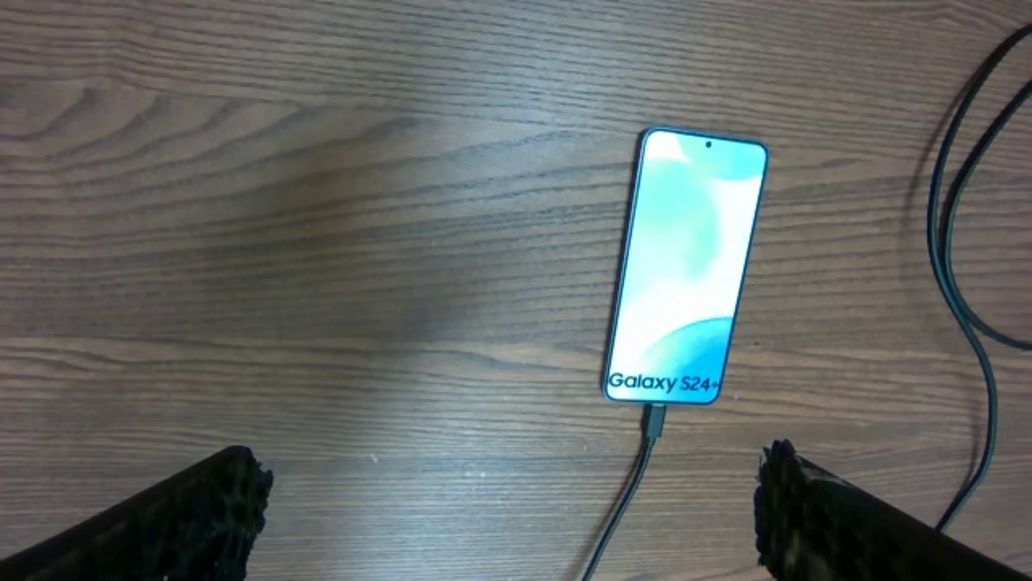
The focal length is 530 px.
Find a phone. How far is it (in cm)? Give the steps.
Pixel: (694, 215)
Endpoints: (664, 402), (706, 136)
Apparent size = √((706 − 664)² + (402 − 136)²) = 269 px
Actual size ≈ 15.6 cm
Distance = focal length × actual size ÷ apparent size = 530 × 15.6 ÷ 269 = 30.7 cm
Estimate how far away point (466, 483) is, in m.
0.318
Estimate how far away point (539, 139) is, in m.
0.279
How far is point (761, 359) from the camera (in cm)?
33.2
